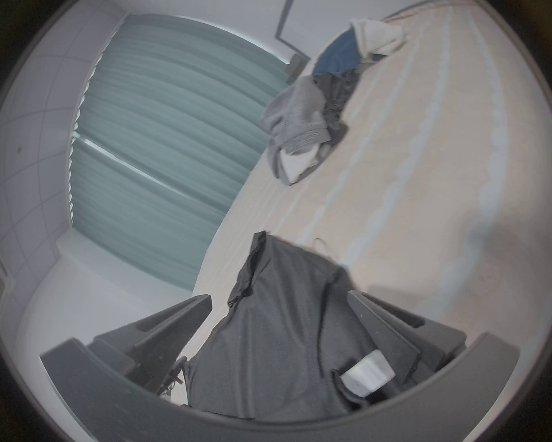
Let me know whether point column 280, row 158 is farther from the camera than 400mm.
No

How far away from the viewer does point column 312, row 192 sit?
About 231mm

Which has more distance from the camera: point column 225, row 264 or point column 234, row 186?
Point column 234, row 186

